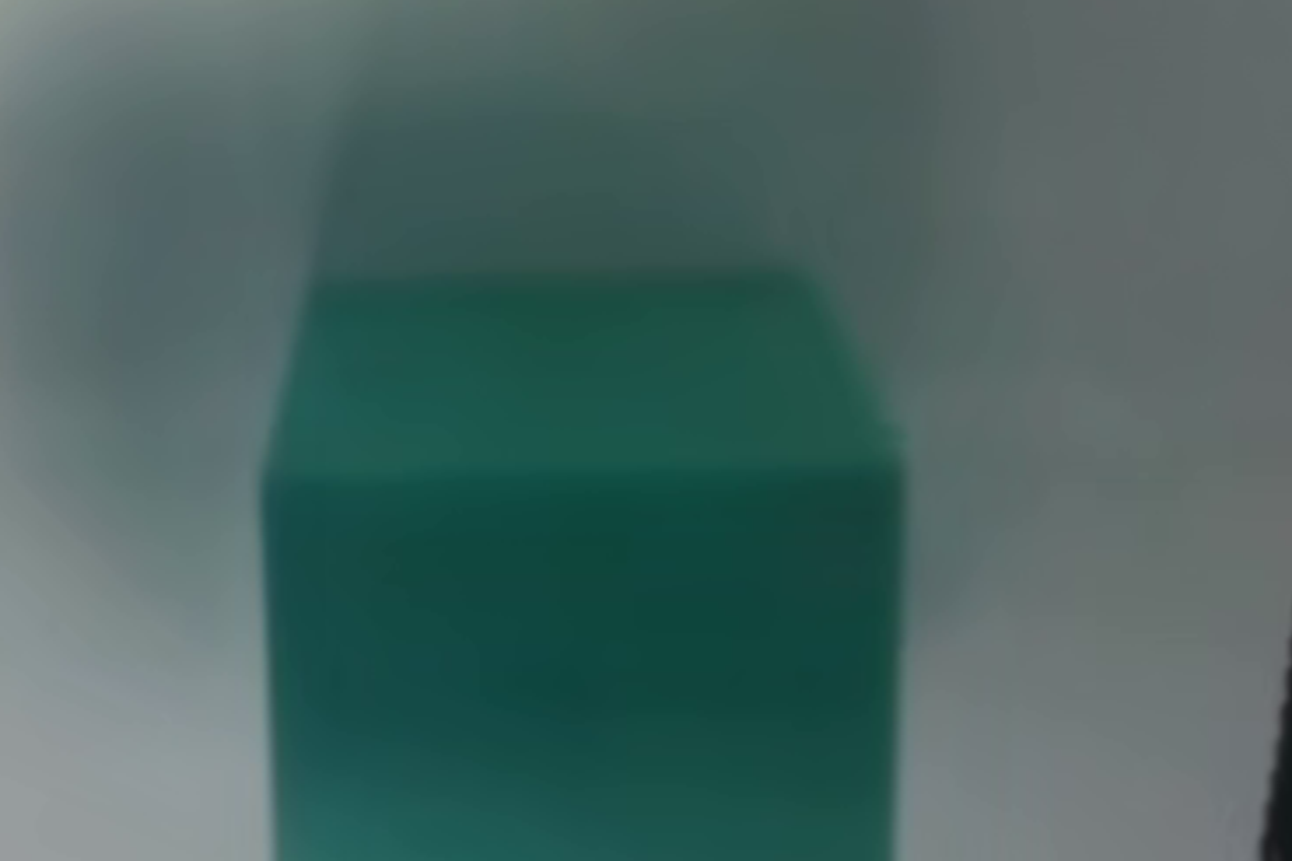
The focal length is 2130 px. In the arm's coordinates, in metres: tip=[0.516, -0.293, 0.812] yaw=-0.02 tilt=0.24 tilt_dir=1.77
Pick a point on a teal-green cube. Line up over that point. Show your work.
Teal-green cube: at (582, 519)
Where the gripper would land: (474, 617)
Offset right in the image ≈ 0.007 m
Offset up in the image ≈ 0.006 m
Image right, in the arm's axes = (cos(yaw), sin(yaw)) = (cos(-0.02), sin(-0.02)) = (1.000, -0.020)
Image up, in the arm's axes = (-sin(yaw), cos(yaw)) = (0.020, 1.000)
Move = offset right × image right + offset up × image up = 0.007 × (1.000, -0.020) + 0.006 × (0.020, 1.000) = (0.007, 0.006) m
New position = tip + move = (0.516, -0.293) + (0.007, 0.006) = (0.523, -0.287) m
Length of the move = √(0.007² + 0.006²) = 0.009 m
Lined up to begin with (within 0.02 m)? 0.009 < 0.02, so yes
